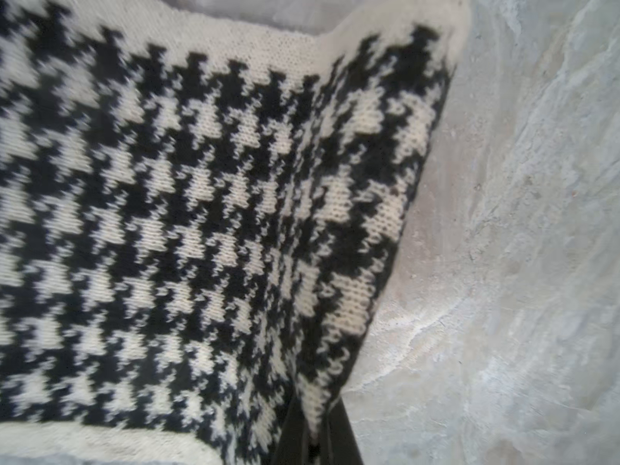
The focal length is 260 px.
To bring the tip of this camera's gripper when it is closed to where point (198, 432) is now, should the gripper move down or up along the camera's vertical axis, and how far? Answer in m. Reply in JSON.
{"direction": "down", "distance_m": 0.058}

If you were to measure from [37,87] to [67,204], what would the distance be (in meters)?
0.051

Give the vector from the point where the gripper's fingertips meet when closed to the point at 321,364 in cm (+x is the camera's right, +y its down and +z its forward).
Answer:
(0.0, -1.8, -1.9)

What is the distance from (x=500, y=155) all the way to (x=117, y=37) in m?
0.233

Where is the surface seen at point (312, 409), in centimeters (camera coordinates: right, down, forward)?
(0.1, 4.8, 7.4)

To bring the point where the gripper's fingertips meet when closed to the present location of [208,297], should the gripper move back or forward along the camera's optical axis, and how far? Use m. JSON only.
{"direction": "forward", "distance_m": 0.056}

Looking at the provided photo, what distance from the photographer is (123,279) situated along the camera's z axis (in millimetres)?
142

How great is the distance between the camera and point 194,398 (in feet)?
0.504

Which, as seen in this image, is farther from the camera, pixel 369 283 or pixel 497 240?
pixel 497 240

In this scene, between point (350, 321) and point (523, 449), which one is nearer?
point (350, 321)

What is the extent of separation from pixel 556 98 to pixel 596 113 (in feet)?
0.132

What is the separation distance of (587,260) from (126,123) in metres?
0.333

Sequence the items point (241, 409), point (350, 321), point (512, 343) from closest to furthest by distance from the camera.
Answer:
point (350, 321)
point (241, 409)
point (512, 343)

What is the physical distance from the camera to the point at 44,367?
5.50 inches

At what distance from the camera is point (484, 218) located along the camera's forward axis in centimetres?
18.1

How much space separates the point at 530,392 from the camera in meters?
0.207

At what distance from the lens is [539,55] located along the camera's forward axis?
6.89 inches

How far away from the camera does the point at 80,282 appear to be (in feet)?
0.457

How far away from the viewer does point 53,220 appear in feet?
0.442

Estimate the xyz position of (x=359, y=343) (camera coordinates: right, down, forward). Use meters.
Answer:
(0.014, 0.030, 0.075)

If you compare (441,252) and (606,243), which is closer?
(441,252)

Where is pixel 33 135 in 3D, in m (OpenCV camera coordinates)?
(-0.131, -0.043, 0.129)

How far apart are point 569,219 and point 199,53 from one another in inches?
10.81

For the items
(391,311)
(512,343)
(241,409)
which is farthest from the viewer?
(512,343)

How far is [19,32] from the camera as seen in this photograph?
4.93 inches

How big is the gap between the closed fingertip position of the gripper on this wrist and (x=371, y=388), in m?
0.106

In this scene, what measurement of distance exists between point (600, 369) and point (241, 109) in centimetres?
35.3
